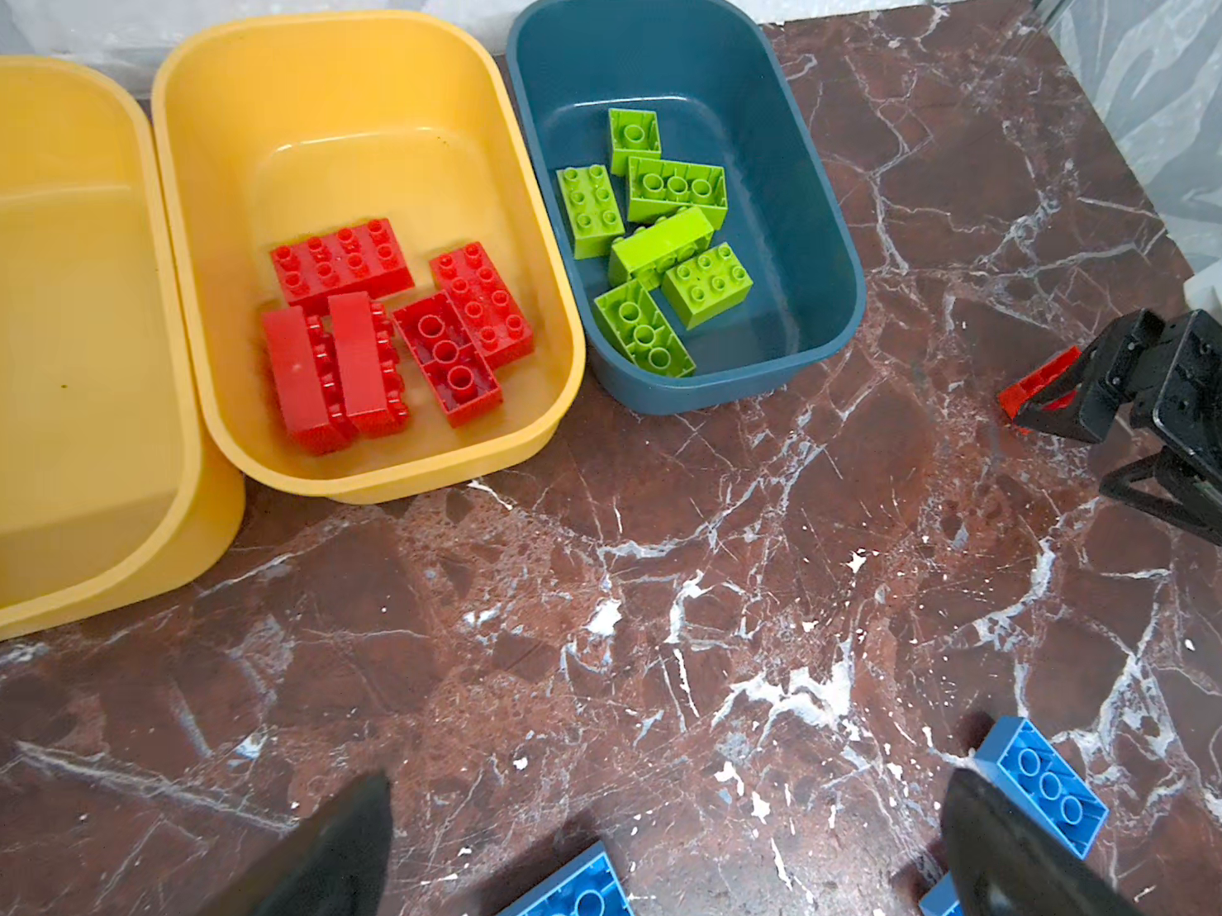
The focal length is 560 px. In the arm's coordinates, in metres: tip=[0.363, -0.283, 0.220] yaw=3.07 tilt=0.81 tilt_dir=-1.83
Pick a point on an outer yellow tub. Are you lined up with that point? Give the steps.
Outer yellow tub: pixel (5, 339)
Spot straight below the gripper: (586, 730)
Offset right in the picture: about -0.297 m
Offset up in the picture: about 0.178 m
Picture right, in the arm's axes = (cos(yaw), sin(yaw)) = (cos(3.07), sin(3.07)) = (-0.997, 0.072)
Picture up, in the arm's axes = (-sin(yaw), cos(yaw)) = (-0.072, -0.997)
Move = offset right * picture right + offset up * picture up = -0.297 * (-0.997, 0.072) + 0.178 * (-0.072, -0.997) = (0.283, -0.199) m
Goal = tip + move = (0.363, -0.283) + (0.283, -0.199) = (0.646, -0.482) m
Length of the move = sqrt(0.283^2 + (-0.199)^2) = 0.346 m
Lined up (within 0.02 m)? 0.346 >= 0.02, so no
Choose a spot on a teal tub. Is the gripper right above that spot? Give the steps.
Teal tub: pixel (734, 72)
Spot straight below the gripper: (586, 730)
Offset right in the picture: about 0.081 m
Offset up in the picture: about 0.383 m
Picture right, in the arm's axes = (cos(yaw), sin(yaw)) = (cos(3.07), sin(3.07)) = (-0.997, 0.072)
Picture up, in the arm's axes = (-sin(yaw), cos(yaw)) = (-0.072, -0.997)
Move = offset right * picture right + offset up * picture up = 0.081 * (-0.997, 0.072) + 0.383 * (-0.072, -0.997) = (-0.108, -0.376) m
Goal = tip + move = (0.363, -0.283) + (-0.108, -0.376) = (0.255, -0.659) m
Length of the move = sqrt((-0.108)^2 + (-0.376)^2) = 0.391 m
Lined up (within 0.02 m)? 0.391 >= 0.02, so no
